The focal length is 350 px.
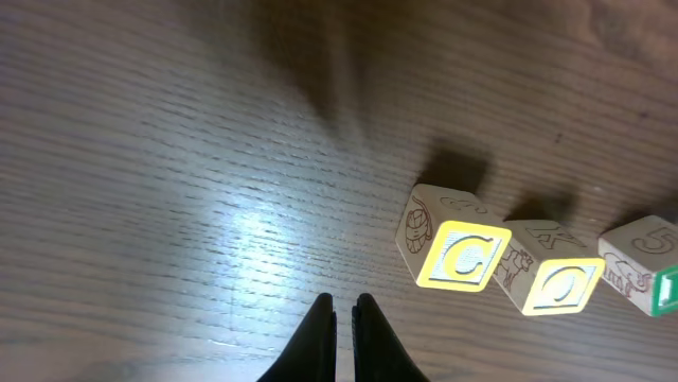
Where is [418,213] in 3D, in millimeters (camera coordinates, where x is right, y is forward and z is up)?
(31, 137, -9)

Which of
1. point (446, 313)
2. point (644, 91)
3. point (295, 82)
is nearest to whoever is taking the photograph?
point (295, 82)

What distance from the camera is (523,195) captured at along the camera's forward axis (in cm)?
15.6

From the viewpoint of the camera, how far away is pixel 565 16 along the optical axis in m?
0.123

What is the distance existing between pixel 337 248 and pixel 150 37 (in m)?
0.105

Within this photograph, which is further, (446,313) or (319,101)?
(446,313)

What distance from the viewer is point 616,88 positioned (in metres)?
0.139

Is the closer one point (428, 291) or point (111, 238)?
point (111, 238)

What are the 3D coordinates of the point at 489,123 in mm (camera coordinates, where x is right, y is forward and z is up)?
(60, 138, 27)

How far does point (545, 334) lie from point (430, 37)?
184 millimetres

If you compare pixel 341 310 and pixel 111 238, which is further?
pixel 341 310

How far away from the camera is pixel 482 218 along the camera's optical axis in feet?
0.419

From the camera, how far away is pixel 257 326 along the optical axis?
167 millimetres

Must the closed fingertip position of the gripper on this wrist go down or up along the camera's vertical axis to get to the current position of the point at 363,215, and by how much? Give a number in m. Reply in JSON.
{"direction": "up", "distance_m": 0.023}

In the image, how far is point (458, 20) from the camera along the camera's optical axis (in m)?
0.119

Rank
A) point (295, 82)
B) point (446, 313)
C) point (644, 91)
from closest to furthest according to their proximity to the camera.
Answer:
1. point (295, 82)
2. point (644, 91)
3. point (446, 313)

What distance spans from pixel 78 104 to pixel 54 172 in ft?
0.092

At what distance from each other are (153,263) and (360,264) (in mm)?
90

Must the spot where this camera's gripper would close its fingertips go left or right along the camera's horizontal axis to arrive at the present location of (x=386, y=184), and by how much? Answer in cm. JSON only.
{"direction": "right", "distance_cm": 1.9}

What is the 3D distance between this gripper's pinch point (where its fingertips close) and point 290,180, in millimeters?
59

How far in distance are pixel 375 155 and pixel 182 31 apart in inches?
3.10

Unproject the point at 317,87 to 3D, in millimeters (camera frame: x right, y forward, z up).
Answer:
(-9, 122, 37)

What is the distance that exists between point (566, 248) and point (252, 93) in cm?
13.9

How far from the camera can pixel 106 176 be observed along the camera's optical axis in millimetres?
125

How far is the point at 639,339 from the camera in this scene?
0.218 m

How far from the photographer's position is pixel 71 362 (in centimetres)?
16.1

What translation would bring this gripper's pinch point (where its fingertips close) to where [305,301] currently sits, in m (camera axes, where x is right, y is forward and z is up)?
(-0.016, 0.069, -0.019)
